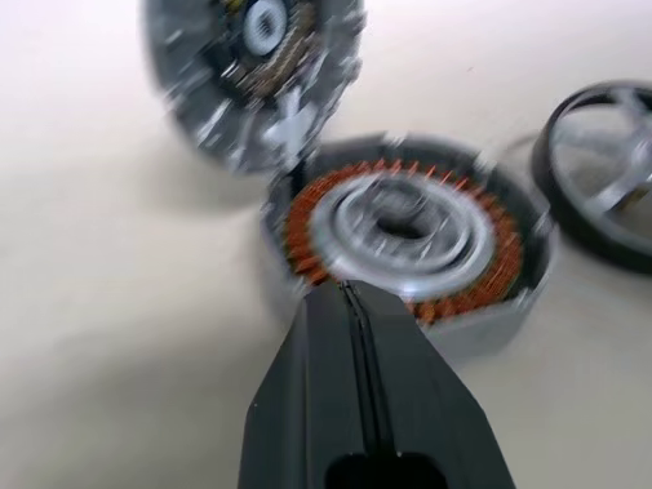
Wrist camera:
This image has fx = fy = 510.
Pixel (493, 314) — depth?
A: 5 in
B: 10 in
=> A
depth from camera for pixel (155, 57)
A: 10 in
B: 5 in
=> B
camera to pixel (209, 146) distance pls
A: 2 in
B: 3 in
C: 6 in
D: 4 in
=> C
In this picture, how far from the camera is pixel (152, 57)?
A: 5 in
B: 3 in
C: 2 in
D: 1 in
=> A
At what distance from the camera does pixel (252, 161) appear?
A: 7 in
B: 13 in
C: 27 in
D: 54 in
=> A
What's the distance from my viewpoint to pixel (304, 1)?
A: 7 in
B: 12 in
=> A
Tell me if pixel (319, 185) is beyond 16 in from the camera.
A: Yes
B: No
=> B
